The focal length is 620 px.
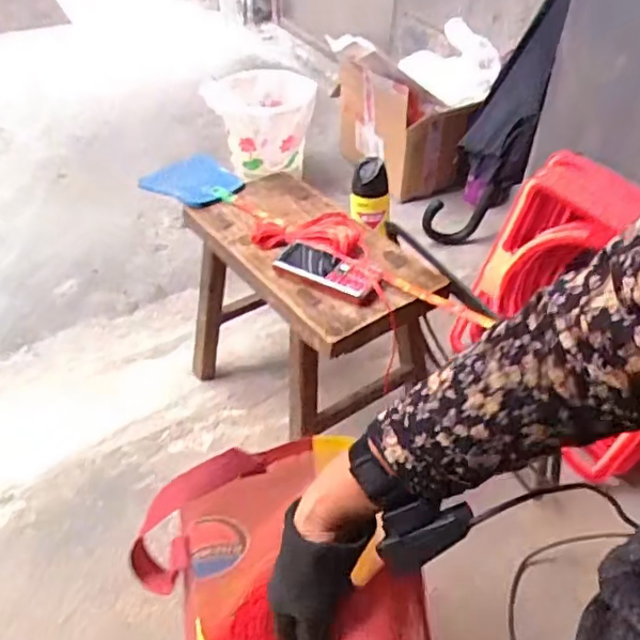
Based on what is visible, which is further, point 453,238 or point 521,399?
point 453,238

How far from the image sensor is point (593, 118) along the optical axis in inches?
33.60

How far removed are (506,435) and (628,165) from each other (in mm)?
621

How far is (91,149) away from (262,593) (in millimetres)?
1340

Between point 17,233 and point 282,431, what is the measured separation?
77.2 cm

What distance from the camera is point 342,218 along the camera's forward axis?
77.5cm

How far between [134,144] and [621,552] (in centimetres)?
162.7

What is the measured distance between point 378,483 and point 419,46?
1197 mm

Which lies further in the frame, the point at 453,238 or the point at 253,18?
the point at 253,18

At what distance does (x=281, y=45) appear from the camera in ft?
6.356

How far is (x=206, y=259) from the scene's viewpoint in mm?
863

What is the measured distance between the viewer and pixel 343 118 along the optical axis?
1.500 meters

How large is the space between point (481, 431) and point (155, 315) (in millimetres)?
892

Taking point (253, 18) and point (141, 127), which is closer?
point (141, 127)

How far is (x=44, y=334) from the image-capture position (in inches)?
43.83

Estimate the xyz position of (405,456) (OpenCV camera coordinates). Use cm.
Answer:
(5.9, 9.4, 42.3)

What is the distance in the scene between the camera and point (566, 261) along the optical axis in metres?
0.901

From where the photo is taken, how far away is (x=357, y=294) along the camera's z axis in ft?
2.260

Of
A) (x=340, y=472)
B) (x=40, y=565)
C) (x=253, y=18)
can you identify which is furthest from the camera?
(x=253, y=18)

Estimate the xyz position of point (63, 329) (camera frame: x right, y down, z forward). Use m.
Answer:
(-0.476, 0.018, 1.143)

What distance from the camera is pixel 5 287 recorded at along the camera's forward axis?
1223 millimetres

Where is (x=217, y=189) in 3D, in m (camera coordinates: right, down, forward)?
(-0.146, -0.186, 0.877)

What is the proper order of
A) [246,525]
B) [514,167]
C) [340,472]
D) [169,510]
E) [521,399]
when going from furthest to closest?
1. [514,167]
2. [246,525]
3. [169,510]
4. [340,472]
5. [521,399]
